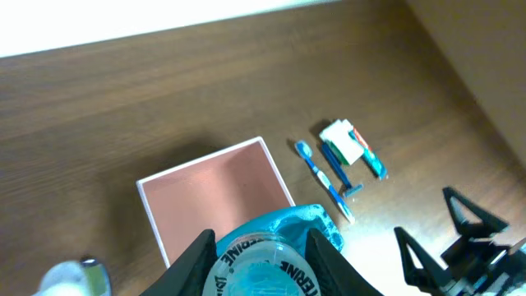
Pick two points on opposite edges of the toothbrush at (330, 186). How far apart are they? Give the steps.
Actual size ~ 19.2 cm
Edges: (297, 141), (355, 219)
Size in the image = sqrt((355 - 297)**2 + (219 - 141)**2) = 97 px
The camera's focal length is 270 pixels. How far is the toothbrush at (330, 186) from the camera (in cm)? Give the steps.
Distance = focal length * actual size / size in the image = 270 * 19.2 / 97 = 53.4 cm
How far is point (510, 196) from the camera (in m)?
0.669
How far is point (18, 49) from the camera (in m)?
0.447
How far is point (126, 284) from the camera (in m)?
0.385
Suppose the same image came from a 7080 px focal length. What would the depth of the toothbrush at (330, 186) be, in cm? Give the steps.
Distance = focal length * actual size / size in the image = 7080 * 19.2 / 97 = 1401.4 cm
